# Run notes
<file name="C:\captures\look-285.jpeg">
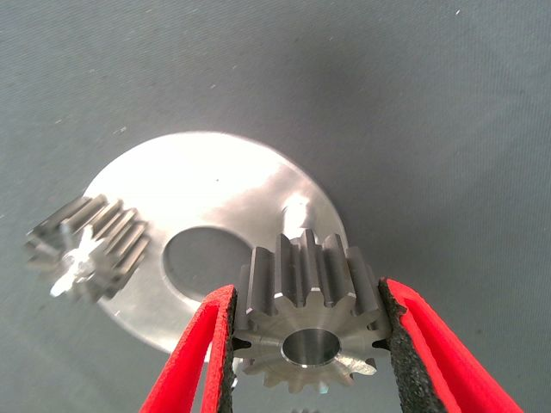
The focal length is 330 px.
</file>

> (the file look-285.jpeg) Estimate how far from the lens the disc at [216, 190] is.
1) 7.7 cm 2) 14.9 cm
2
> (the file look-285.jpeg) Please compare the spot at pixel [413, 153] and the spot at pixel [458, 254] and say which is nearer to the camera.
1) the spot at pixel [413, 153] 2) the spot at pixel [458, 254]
1
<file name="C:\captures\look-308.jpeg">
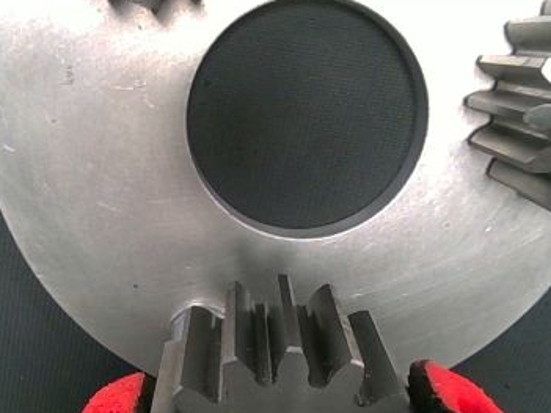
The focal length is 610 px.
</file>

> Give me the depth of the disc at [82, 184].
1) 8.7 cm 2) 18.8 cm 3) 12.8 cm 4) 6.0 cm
3
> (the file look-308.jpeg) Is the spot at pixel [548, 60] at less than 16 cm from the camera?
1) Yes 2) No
1
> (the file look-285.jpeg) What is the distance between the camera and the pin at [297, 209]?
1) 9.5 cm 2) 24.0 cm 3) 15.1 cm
3
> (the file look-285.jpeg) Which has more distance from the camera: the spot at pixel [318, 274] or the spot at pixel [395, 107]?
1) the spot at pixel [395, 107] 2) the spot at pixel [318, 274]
1
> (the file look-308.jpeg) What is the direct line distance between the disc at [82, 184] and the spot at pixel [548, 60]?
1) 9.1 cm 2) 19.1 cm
1
